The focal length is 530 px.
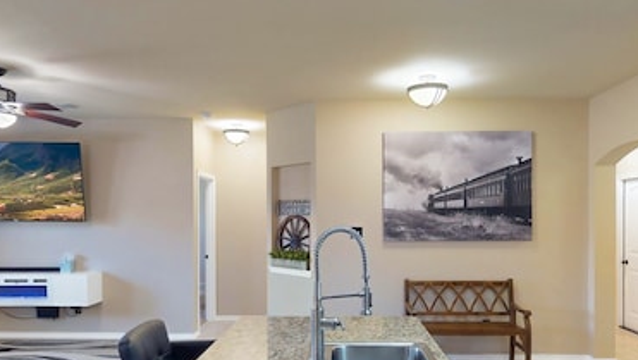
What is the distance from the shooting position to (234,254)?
23.8 ft

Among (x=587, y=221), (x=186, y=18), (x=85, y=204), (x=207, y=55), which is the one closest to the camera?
(x=186, y=18)

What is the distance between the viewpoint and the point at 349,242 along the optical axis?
5172 mm

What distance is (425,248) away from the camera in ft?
16.9

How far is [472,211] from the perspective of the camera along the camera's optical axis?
513cm

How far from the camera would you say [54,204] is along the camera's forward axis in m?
6.03

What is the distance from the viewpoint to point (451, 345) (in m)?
5.17

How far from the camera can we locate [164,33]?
3.22 metres

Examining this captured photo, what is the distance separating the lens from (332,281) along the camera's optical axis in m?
5.22

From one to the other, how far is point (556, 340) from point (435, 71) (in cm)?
292

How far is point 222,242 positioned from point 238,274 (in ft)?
1.61

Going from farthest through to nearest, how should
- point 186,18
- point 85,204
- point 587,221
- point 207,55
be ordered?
1. point 85,204
2. point 587,221
3. point 207,55
4. point 186,18

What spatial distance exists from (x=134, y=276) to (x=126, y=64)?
3102 mm

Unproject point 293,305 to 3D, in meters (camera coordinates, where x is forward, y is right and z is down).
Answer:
(5.59, -0.27, 1.31)

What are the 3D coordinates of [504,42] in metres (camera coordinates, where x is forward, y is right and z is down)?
(3.39, 1.19, -0.89)

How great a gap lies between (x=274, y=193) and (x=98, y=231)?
2141 mm

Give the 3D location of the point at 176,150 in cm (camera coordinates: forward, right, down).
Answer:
(619, -167, -34)

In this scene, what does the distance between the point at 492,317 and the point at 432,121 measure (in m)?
1.95

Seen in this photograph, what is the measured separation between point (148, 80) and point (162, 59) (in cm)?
67

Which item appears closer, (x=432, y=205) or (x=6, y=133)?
(x=432, y=205)

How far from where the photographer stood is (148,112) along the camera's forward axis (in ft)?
19.3

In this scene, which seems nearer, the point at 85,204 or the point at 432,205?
the point at 432,205

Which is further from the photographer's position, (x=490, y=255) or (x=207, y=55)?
(x=490, y=255)
